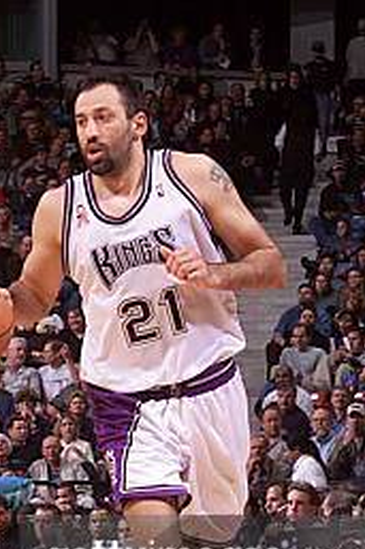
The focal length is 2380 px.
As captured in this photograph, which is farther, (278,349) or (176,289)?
(278,349)

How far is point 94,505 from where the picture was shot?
16.2m

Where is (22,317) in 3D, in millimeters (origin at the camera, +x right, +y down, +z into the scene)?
(-541, 144, 8035)

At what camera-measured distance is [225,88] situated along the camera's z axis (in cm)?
3189

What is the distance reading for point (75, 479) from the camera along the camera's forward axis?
57.3 ft

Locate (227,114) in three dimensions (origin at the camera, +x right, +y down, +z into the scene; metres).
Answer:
(0.54, -1.93, 28.86)

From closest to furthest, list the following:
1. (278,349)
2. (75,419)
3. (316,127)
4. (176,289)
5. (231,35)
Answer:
(176,289)
(75,419)
(278,349)
(316,127)
(231,35)

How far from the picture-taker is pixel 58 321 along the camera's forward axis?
21.9 metres

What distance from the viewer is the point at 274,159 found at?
2889 cm

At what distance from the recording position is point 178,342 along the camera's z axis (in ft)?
25.7

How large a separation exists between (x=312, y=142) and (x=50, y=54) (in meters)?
5.40

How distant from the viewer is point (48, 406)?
1912 centimetres

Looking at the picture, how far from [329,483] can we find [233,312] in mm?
7972

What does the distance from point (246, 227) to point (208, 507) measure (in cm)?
94

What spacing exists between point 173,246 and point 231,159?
68.6 feet

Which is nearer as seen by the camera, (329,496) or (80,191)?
(80,191)

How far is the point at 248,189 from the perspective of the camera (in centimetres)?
2856

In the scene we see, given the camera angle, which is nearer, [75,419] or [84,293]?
[84,293]

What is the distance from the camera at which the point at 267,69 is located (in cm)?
3339

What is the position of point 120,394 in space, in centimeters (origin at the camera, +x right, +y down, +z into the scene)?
(-20, 39, 783)

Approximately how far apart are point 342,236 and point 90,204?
17810 mm

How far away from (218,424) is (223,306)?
0.39 meters

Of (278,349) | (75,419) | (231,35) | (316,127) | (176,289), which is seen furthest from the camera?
(231,35)
